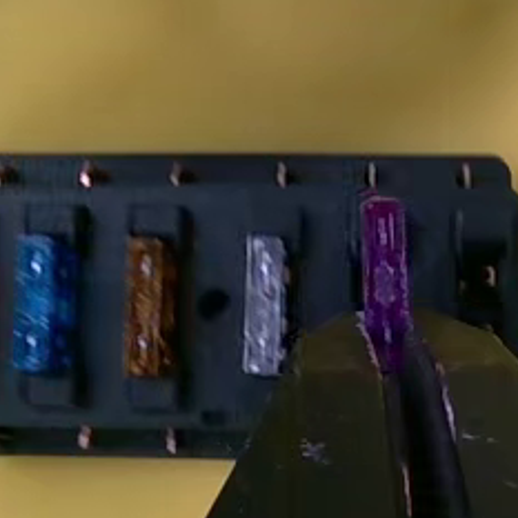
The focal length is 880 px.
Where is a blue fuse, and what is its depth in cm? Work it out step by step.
Position in the image: (47, 265)
Endpoints: (42, 373), (49, 235)
Span in pixels = √((49 − 42)² + (373 − 235)²) = 138 px
Actual span ≈ 2.1 cm
Depth = focal length × actual span / span in pixels = 880 × 2.1 / 138 = 13.4 cm
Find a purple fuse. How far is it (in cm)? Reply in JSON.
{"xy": [383, 216], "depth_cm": 10.9}
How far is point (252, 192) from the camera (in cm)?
13.6
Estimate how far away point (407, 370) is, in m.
0.085
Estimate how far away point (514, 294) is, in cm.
13.3
